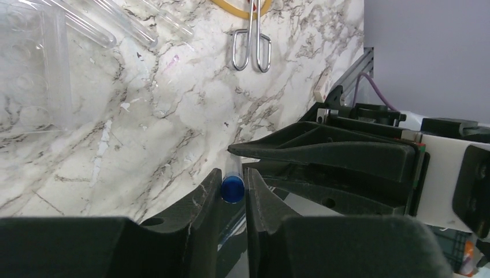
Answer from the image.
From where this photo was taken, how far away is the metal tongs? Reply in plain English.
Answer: The estimated depth of the metal tongs from the camera is 0.358m.
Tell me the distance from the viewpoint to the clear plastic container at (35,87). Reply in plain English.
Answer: Looking through the camera, the clear plastic container at (35,87) is about 0.172m away.
